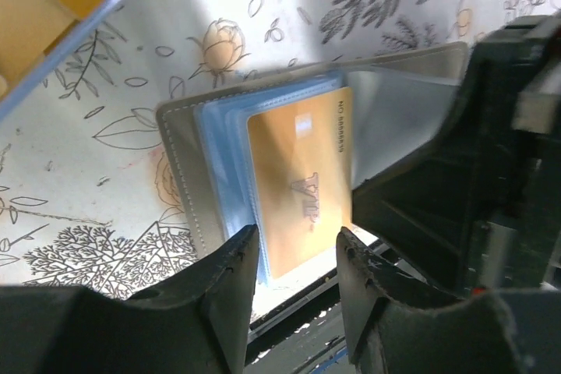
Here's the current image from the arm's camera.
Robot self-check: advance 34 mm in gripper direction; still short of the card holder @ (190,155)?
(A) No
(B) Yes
A
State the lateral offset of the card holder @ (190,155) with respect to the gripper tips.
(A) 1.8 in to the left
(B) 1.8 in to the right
A
